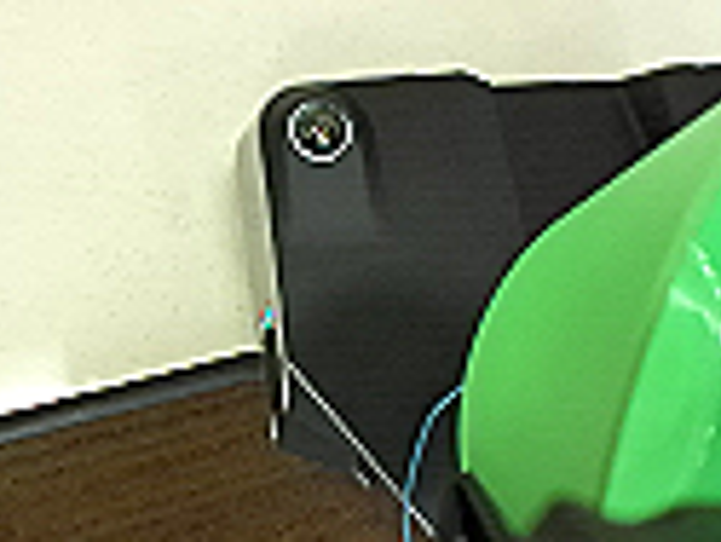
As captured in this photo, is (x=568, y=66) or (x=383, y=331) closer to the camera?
(x=383, y=331)

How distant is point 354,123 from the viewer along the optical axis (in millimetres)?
463

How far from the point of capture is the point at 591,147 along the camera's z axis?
1.744 feet

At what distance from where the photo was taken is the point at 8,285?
699 mm

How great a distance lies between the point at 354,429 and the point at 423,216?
18.7 centimetres

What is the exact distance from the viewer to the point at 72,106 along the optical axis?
72.9cm

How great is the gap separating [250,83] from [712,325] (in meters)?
0.708

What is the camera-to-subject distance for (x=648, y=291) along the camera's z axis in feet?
0.314

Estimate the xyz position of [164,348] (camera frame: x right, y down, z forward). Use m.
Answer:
(-0.255, 0.102, 0.701)

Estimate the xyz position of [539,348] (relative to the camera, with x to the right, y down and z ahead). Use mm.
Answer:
(44, 19, 125)

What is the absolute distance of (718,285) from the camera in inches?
6.89

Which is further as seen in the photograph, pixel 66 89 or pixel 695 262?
pixel 66 89

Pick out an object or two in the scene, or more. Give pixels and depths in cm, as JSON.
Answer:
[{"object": "green bowl", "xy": [689, 320], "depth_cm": 17.4}]

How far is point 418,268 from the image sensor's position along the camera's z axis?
440 millimetres

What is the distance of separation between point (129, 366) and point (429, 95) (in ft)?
1.652

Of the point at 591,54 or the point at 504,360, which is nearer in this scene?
the point at 504,360

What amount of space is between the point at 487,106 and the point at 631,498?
39.5cm

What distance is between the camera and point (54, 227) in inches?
27.93
